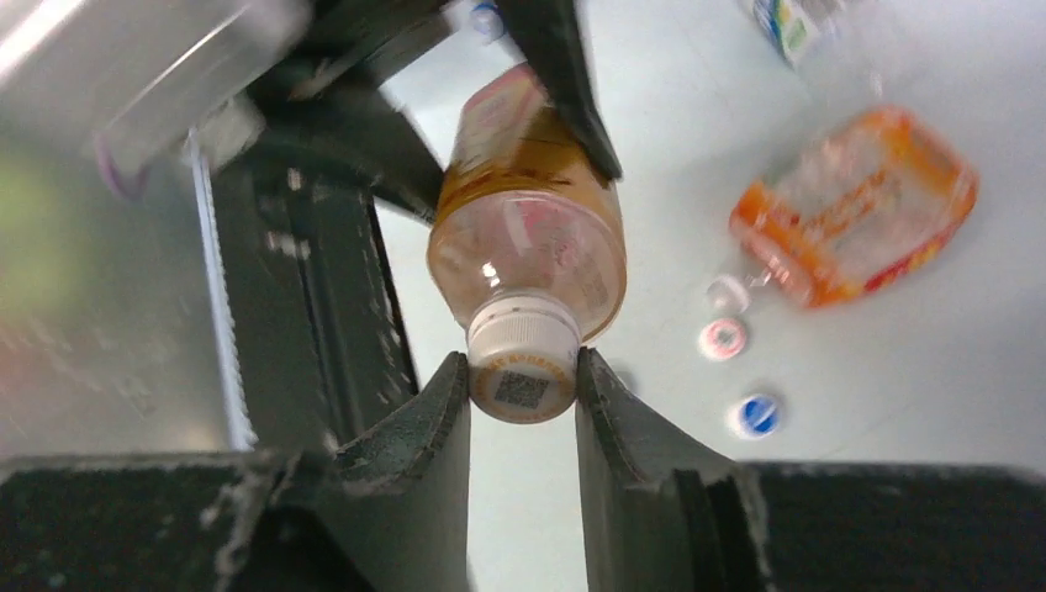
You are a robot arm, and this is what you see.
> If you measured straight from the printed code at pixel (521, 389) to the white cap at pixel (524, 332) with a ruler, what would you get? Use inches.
The printed code at pixel (521, 389) and the white cap at pixel (524, 332) sit about 0.6 in from each other.
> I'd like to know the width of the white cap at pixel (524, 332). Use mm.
The breadth of the white cap at pixel (524, 332) is about 26 mm.
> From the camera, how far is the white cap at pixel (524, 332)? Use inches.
Seen from the camera, the white cap at pixel (524, 332) lies at a depth of 5.1 in.
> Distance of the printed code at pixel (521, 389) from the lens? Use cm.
Along the camera's viewing axis, the printed code at pixel (521, 389) is 13.0 cm out.
